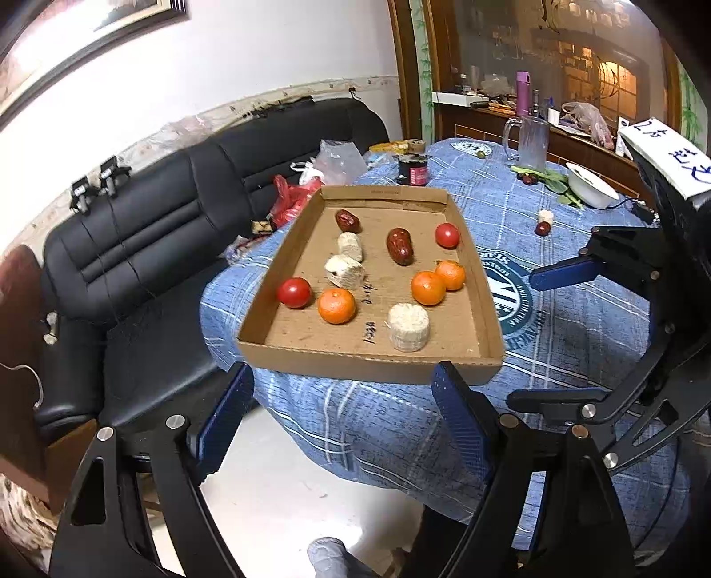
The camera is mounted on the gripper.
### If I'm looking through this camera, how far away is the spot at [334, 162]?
The spot at [334, 162] sits about 0.849 m away.

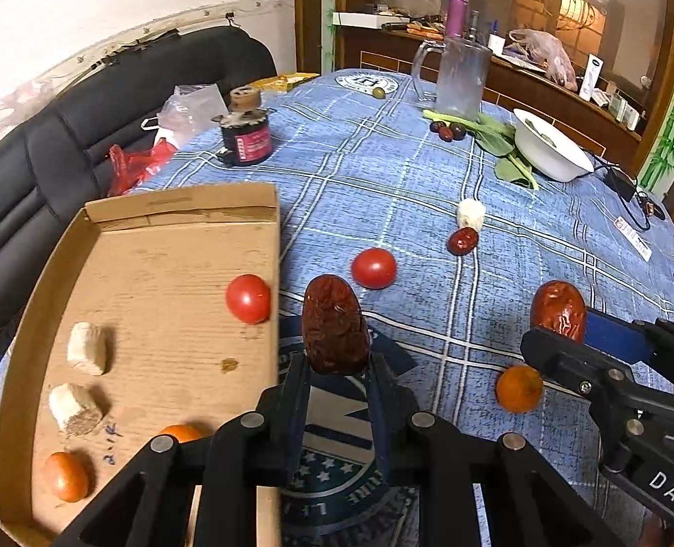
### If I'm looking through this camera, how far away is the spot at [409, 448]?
The spot at [409, 448] sits about 0.069 m away.

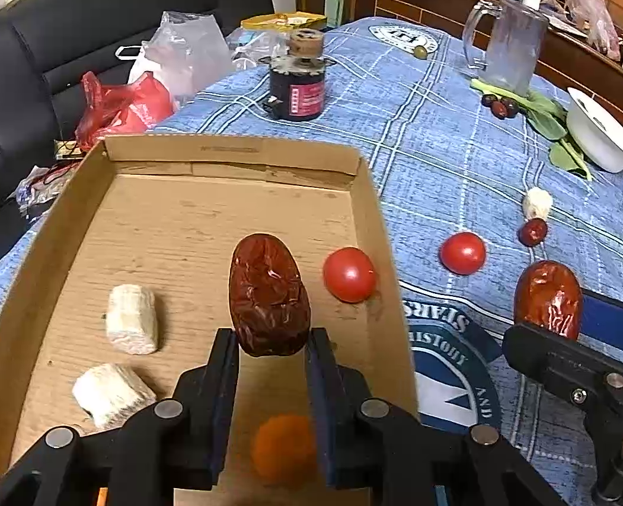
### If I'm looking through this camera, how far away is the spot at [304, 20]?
The spot at [304, 20] sits about 1.052 m away.

